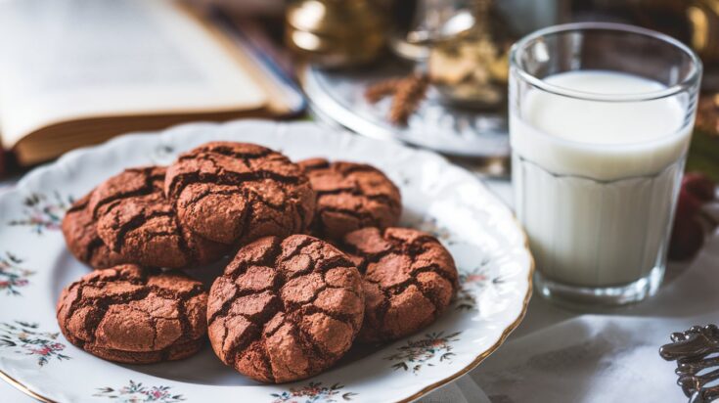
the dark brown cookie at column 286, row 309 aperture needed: 6 cm.
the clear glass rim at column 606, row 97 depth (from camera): 47 cm.
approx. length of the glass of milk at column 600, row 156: 12 cm.
